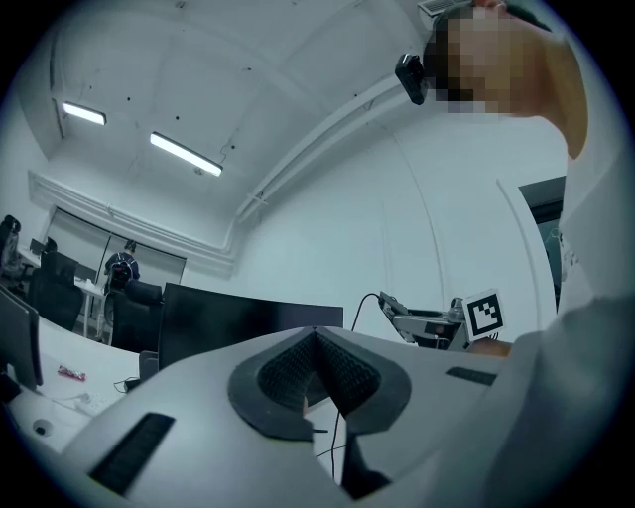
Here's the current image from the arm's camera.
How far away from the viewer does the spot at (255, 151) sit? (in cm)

208.9 cm

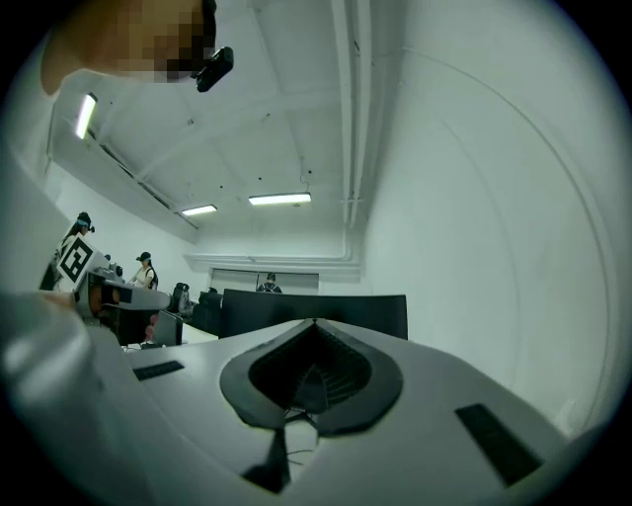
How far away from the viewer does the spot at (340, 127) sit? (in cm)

182.1 cm

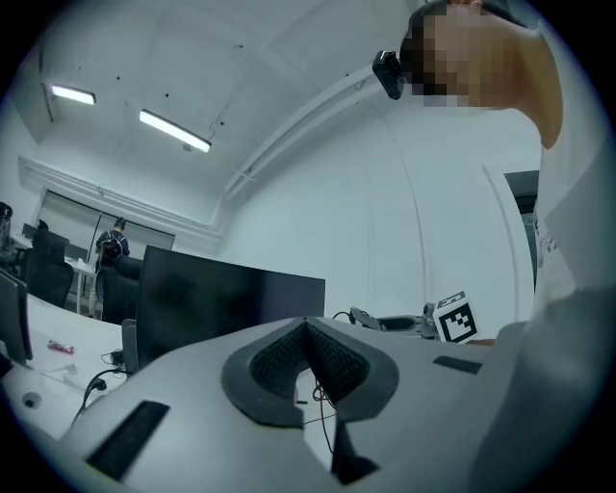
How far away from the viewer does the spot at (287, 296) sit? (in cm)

46.4 cm

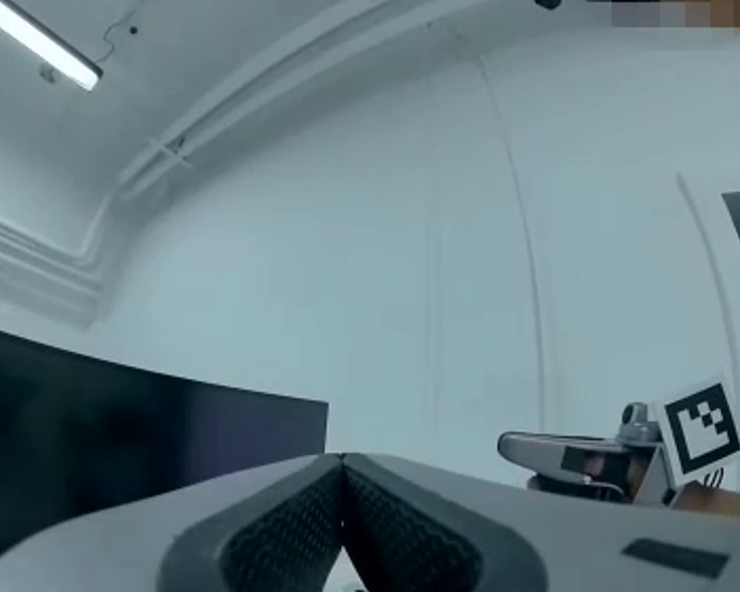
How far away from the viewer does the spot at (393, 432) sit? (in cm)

92.5 cm

